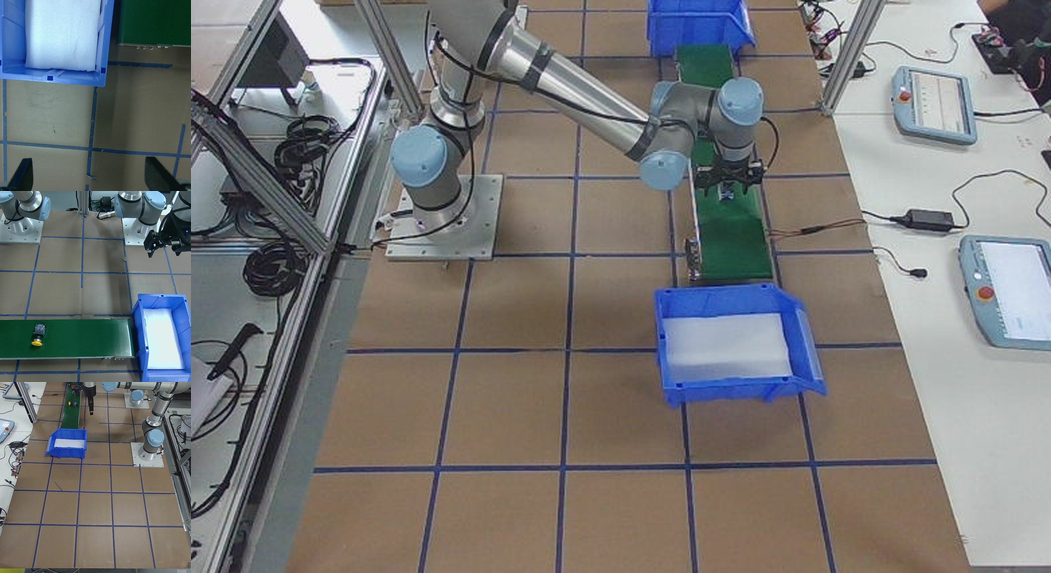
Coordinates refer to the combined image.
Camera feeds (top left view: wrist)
1. Would you say the white foam liner at pixel <62, 33> is less than 10 cm from the gripper's fingertips?
No
